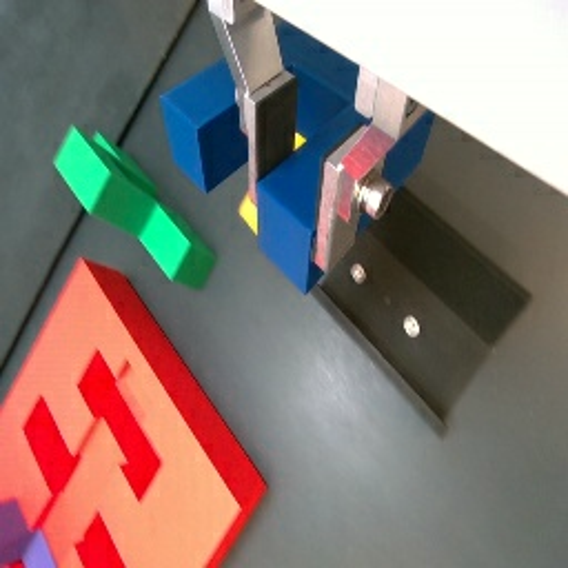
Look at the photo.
Input: How far into the scene is the spot at pixel [58, 198], counting from the camera?
a. 0.828 m
b. 1.727 m
c. 0.397 m
d. 0.190 m
Output: c. 0.397 m
Input: i need the depth for the spot at pixel [205, 240]
a. 0.178 m
b. 0.347 m
c. 0.092 m
Output: b. 0.347 m
Input: Tell me by how much the spot at pixel [404, 364] is farther from the camera than the spot at pixel [435, 67].
a. 0.022 m
b. 0.193 m
c. 0.045 m
d. 0.094 m
Output: b. 0.193 m
Input: Work out whether the spot at pixel [171, 38] or the spot at pixel [438, 431] is the more distant one.
a. the spot at pixel [171, 38]
b. the spot at pixel [438, 431]
Output: a. the spot at pixel [171, 38]
Input: Looking at this photo, what's the depth of the spot at pixel [185, 309]?
a. 0.214 m
b. 0.345 m
Output: b. 0.345 m
